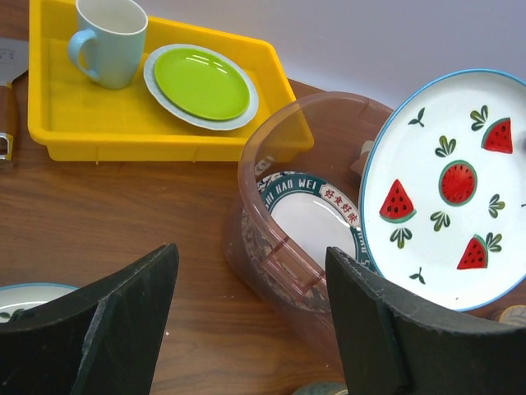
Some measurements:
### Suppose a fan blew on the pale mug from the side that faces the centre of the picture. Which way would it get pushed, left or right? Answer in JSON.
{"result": "left"}

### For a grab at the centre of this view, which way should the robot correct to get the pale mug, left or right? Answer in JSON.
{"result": "left"}

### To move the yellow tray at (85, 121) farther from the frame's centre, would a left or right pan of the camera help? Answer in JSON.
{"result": "right"}

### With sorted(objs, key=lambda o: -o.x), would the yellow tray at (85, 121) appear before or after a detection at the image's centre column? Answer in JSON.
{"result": "after"}

